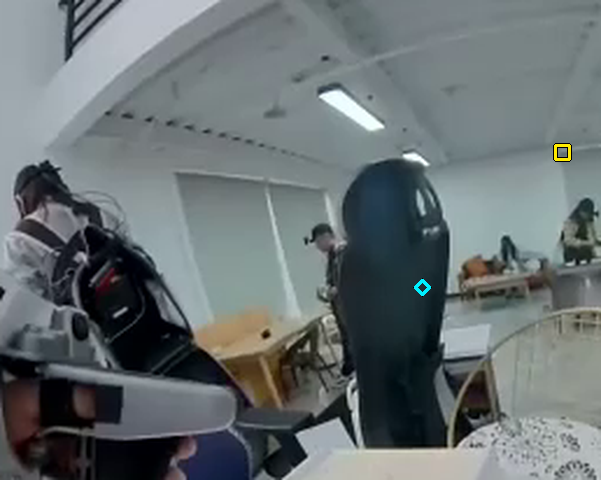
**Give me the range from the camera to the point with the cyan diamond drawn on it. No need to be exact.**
About 86 centimetres from the camera.

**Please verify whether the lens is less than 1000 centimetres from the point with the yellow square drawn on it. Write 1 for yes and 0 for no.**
1

